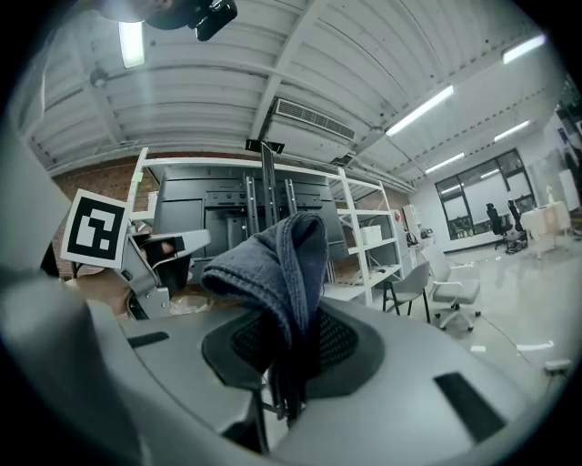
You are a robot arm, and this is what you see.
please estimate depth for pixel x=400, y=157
That's 253 centimetres.

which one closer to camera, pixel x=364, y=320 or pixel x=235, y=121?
Pixel x=364, y=320.

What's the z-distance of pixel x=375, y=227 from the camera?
That's 164 centimetres.

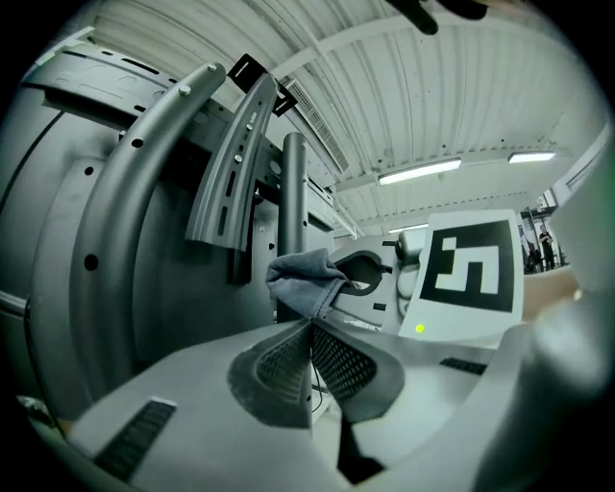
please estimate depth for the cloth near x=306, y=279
That's 15 centimetres.

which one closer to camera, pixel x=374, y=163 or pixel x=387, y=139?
Pixel x=387, y=139.

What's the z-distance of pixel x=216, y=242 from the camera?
That's 15 centimetres.

